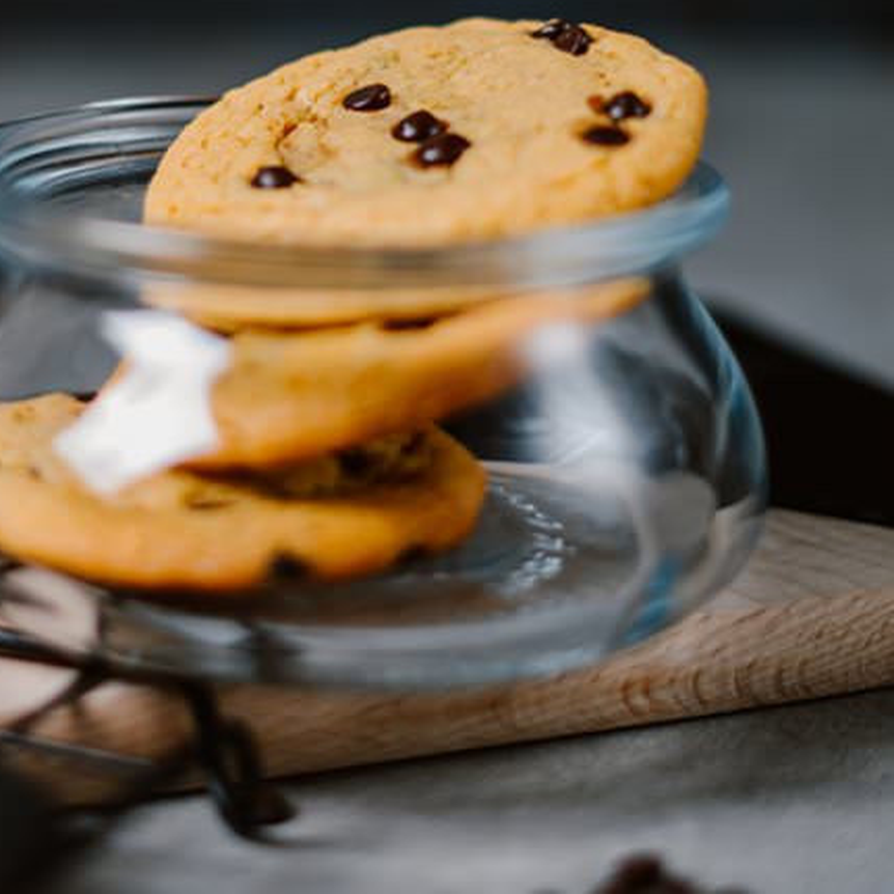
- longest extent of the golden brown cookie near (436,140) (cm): 7.5
